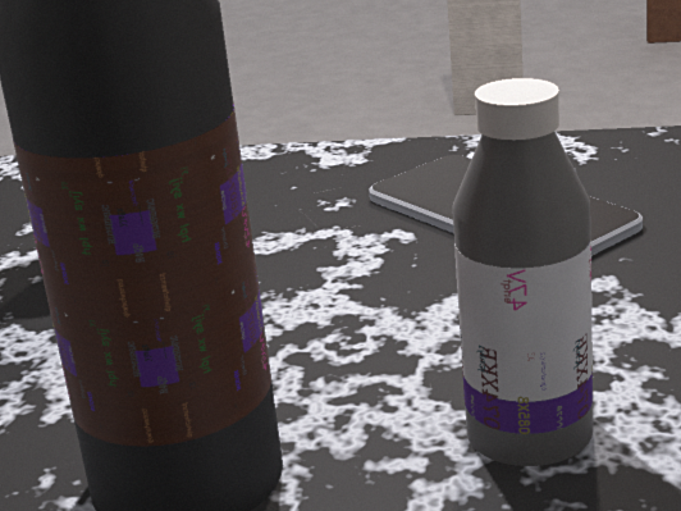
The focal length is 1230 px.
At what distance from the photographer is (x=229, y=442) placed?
454 millimetres

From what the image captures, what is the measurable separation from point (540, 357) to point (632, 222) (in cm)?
21.9

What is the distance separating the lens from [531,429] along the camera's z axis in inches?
18.51

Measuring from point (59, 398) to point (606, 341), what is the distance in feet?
0.813

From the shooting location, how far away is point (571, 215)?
439mm

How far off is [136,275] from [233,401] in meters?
0.064

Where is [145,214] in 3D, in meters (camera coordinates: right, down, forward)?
(-0.064, -0.013, 0.408)

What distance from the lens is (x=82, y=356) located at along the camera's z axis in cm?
43.8

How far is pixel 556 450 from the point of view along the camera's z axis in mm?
475

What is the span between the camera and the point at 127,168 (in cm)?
40.0

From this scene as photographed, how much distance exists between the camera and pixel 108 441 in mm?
450

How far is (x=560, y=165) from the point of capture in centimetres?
43.9

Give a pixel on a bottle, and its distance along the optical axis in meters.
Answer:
[524, 282], 0.443 meters

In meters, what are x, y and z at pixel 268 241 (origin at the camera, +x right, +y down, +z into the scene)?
(-0.040, -0.008, 0.695)
